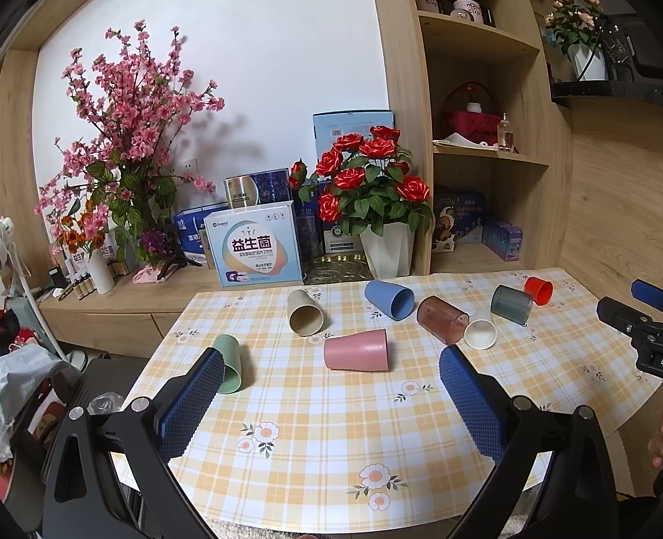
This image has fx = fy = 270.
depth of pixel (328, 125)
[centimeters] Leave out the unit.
80.5
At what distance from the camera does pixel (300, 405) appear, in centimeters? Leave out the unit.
38.8
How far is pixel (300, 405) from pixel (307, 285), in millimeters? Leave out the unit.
440
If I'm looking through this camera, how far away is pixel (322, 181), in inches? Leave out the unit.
34.9
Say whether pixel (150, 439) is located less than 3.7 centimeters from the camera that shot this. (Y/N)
N
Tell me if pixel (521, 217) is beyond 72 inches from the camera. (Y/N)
N
